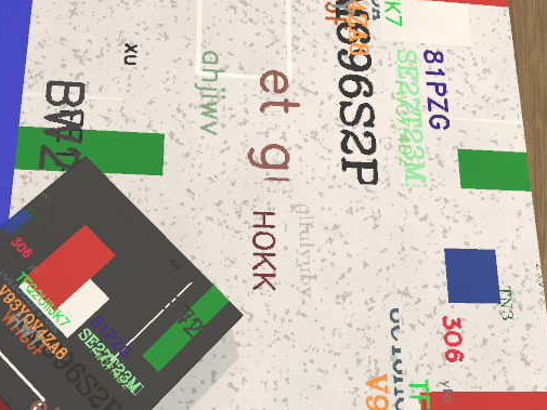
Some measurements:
**Between pixel [522, 77] and the box near [78, 315], what's the distance (metres)? Return JSON.**
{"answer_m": 1.534}

**Pixel [522, 77] farther than the box near [78, 315] by (metres)? Return JSON.**
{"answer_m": 1.260}

**how far away is pixel [413, 315] from pixel [292, 220]
[metres] Return JSON.**
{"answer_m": 0.091}

**Pixel [417, 55] or pixel [292, 220]: which one is nearer the camera? Return JSON.**
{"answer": "pixel [292, 220]"}

**Tell me how far it is between pixel [417, 55] and pixel [311, 185]. [metres] Return JSON.**
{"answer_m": 0.121}

**Give me the depth of pixel [413, 315]. [metres] Return JSON.**
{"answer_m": 0.294}

